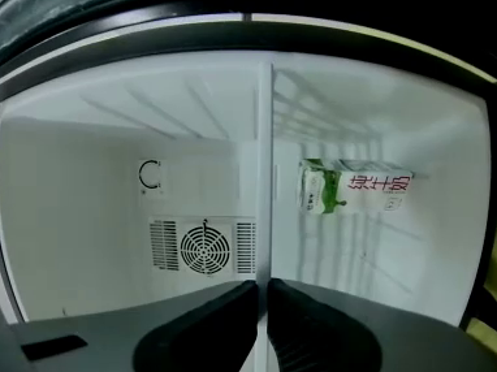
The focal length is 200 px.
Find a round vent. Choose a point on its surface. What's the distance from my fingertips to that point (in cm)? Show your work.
Where the fingertips would meet: pixel (251, 273), depth: about 10.7 cm
Round vent: pixel (206, 249), depth: about 29.4 cm
Forward = object depth - fingertip depth = 29.4 - 10.7 = 18.7 cm
Right of the fingertips: about -8.3 cm
Down from the fingertips: about 5.4 cm
Distance = sqrt(forward^2 + right^2 + down^2) = sqrt(18.7^2 + (-8.3)^2 + 5.4^2) = 21.2 cm
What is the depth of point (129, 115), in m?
0.150
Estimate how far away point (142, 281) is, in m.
0.302
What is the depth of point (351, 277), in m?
0.290
